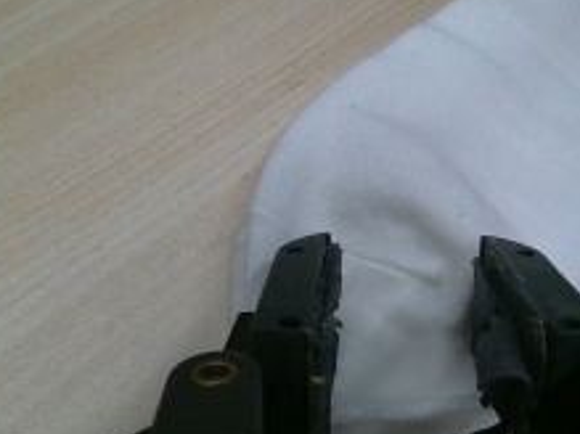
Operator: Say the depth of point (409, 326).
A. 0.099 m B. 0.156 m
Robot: A
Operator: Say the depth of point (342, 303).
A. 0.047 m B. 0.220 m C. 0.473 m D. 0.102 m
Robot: D
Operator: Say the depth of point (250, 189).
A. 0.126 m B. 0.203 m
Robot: A
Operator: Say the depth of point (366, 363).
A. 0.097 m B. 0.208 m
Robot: A
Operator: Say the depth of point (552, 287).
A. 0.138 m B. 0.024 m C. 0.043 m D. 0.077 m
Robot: D
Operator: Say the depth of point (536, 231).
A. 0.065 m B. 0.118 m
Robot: B
